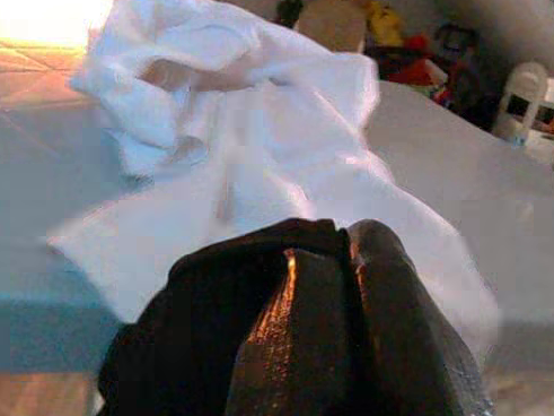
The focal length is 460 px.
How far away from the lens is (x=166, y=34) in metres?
0.33

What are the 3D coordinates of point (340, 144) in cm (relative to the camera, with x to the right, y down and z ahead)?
(4.3, -4.3, 30.6)

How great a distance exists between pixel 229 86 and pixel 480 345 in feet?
0.80

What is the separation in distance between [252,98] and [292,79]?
0.152 ft

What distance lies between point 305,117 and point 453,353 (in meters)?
0.28

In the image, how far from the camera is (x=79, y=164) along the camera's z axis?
0.29 metres

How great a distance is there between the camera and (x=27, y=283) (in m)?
0.19

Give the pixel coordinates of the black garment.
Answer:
(181, 365)

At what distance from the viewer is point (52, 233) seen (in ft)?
0.72

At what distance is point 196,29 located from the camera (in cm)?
33.0

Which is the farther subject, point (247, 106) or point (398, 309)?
point (247, 106)

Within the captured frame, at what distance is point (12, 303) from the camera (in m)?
0.18

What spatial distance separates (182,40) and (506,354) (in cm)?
29.3

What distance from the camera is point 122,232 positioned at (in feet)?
0.68

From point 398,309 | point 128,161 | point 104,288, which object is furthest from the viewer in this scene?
point 128,161

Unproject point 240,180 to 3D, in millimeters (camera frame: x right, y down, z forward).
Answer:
(-20, -15, 255)

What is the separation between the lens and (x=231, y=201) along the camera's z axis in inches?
9.64

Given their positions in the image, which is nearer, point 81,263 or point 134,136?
point 81,263
